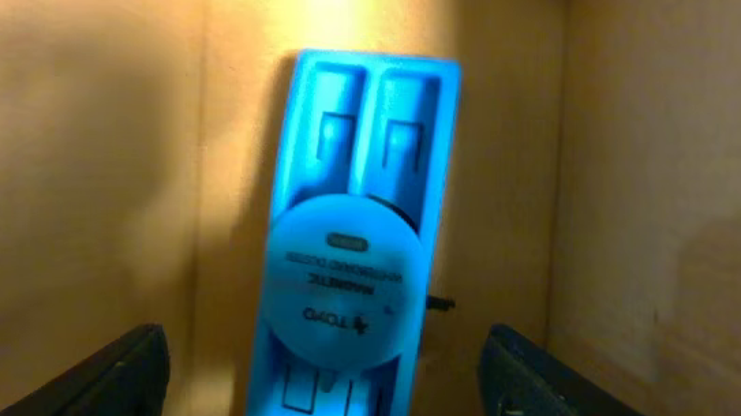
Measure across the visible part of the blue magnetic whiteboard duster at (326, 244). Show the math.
True span ≈ 4.8 cm
Edge pixels: (269, 236), (429, 261)
Apparent span = sqrt((429 - 269)^2 + (261 - 236)^2) = 162 px
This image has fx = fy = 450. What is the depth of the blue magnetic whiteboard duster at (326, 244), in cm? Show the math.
Distance from the camera = focal length * true span / apparent span = 450 * 4.8 / 162 = 13.3 cm
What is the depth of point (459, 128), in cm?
15.4
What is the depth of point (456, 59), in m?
0.153
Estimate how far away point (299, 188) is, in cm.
14.4
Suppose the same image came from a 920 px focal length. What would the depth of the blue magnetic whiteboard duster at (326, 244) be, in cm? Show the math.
Distance from the camera = focal length * true span / apparent span = 920 * 4.8 / 162 = 27.3 cm
